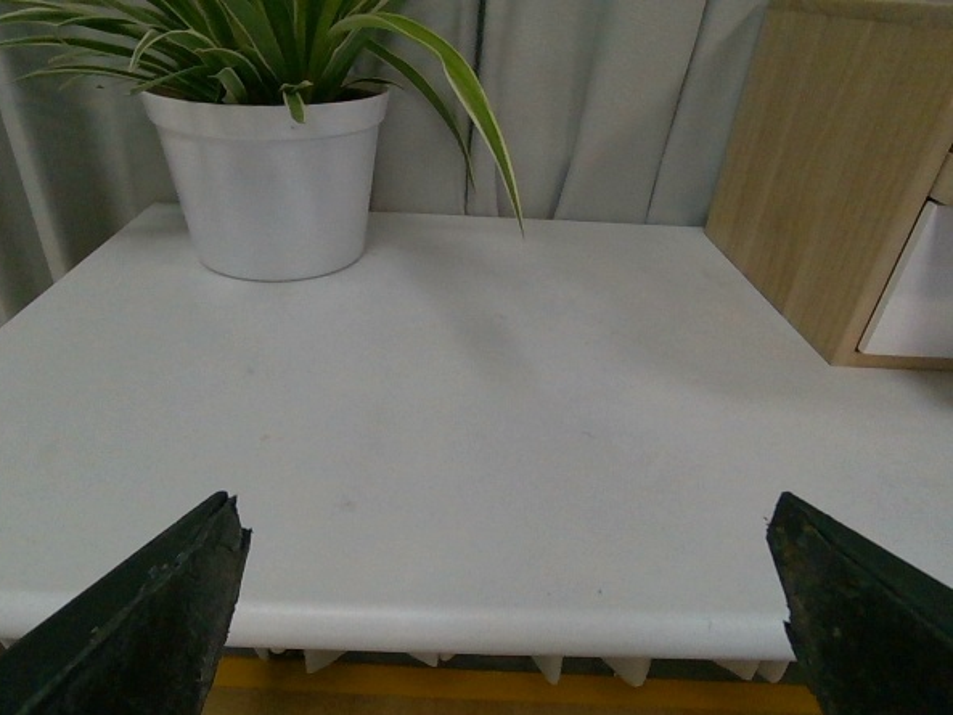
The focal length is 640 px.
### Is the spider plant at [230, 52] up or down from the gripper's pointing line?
up

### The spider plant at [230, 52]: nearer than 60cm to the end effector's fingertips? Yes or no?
yes

